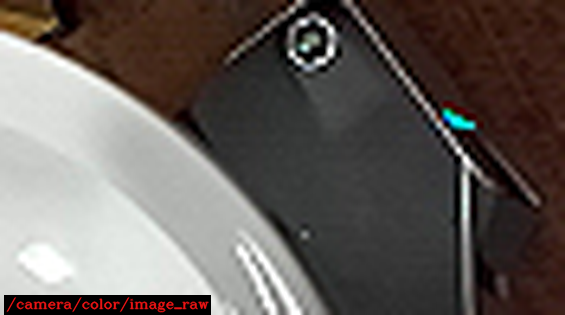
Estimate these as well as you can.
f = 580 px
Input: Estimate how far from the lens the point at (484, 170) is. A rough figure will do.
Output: 58 cm
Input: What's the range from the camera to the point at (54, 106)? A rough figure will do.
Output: 13 cm
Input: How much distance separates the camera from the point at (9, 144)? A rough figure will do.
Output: 15 cm
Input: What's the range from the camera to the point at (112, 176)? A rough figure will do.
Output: 13 cm
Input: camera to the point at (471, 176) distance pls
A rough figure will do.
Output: 56 cm
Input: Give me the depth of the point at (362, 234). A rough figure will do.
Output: 60 cm
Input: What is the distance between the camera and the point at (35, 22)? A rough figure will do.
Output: 100 cm
